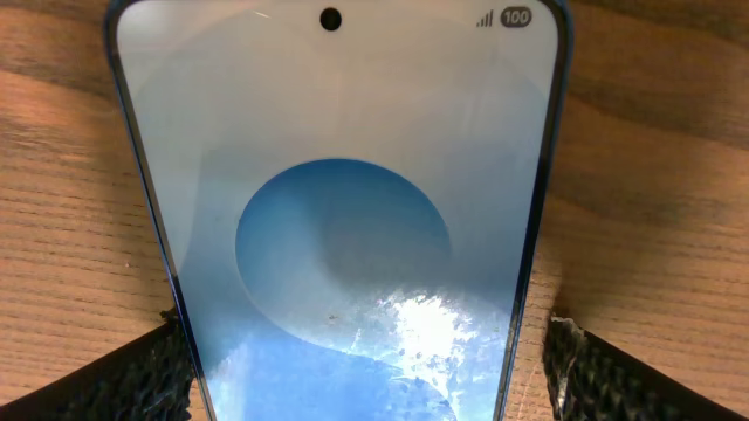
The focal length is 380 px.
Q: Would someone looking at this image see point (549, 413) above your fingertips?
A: nope
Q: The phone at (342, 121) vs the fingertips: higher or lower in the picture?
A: higher
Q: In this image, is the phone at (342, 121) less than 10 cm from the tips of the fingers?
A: yep
